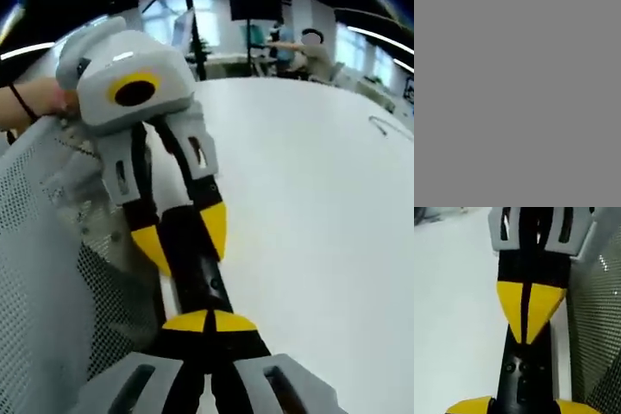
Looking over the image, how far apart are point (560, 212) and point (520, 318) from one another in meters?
0.076

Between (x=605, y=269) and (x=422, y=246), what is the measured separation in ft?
1.162

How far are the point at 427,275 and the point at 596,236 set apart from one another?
246mm

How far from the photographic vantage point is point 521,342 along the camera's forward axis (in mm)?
142

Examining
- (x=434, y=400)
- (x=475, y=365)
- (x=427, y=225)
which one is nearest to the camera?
(x=434, y=400)

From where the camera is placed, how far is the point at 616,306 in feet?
0.575

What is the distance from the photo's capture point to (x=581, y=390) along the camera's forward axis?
0.486 ft

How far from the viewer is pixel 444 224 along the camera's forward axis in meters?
0.478

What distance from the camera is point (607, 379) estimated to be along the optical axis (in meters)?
0.150

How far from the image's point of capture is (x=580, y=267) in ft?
0.789

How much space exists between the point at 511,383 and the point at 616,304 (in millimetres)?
130

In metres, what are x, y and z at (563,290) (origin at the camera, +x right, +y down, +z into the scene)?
(0.029, -0.013, 0.118)

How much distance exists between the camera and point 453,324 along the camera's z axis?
189 millimetres

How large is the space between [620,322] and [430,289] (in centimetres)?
23.0

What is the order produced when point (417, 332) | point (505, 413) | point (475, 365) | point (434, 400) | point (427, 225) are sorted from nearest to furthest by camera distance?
point (505, 413) < point (434, 400) < point (475, 365) < point (417, 332) < point (427, 225)

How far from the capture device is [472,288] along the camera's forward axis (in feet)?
0.771

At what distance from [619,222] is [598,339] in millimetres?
138

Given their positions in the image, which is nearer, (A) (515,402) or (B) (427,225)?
(A) (515,402)

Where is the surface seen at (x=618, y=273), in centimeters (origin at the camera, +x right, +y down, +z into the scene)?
(10.7, -3.9, 18.2)

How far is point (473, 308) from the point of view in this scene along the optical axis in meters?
0.207

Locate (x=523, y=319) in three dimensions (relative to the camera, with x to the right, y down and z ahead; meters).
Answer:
(0.004, 0.006, 0.135)

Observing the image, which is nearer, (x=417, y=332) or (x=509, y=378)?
(x=509, y=378)

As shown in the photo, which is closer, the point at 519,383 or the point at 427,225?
the point at 519,383
